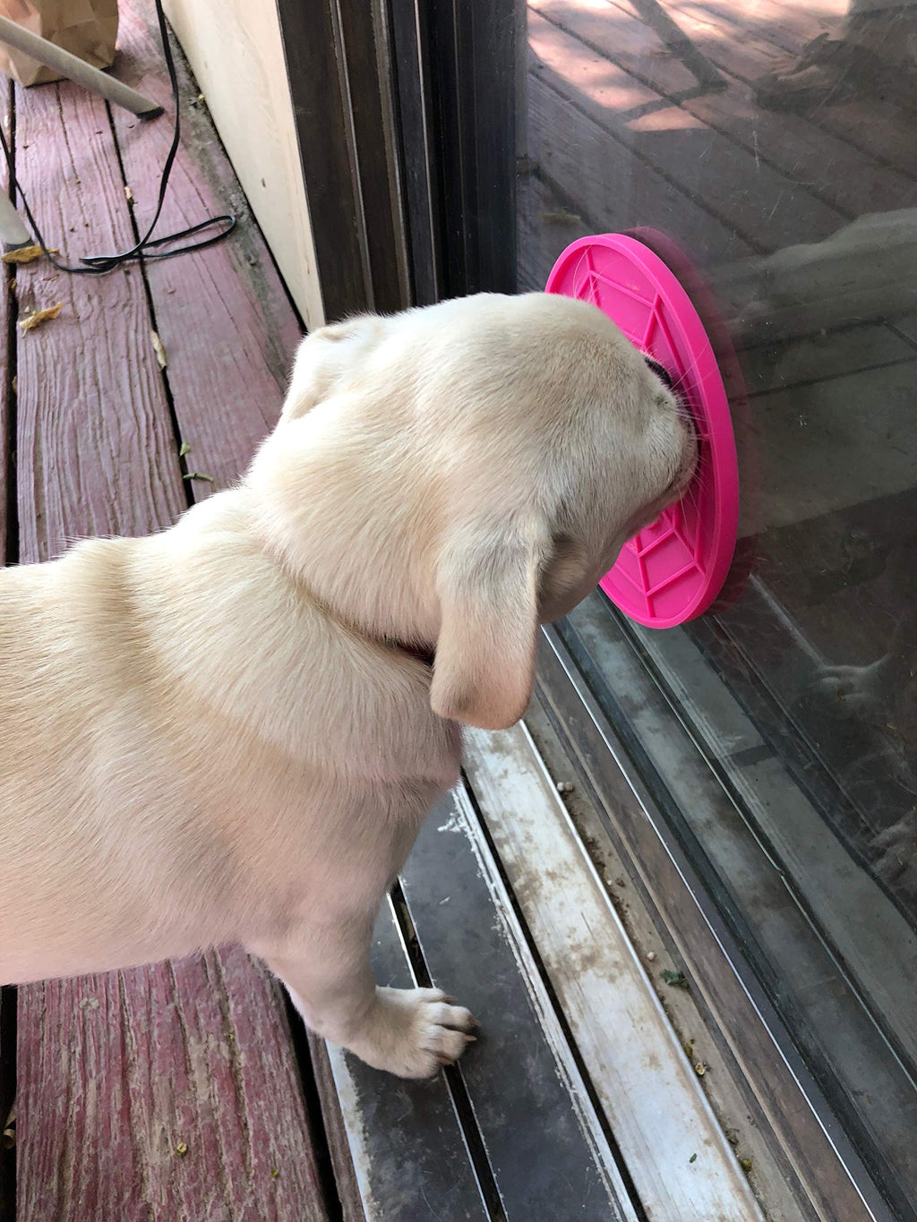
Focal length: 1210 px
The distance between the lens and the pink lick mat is 56 centimeters.
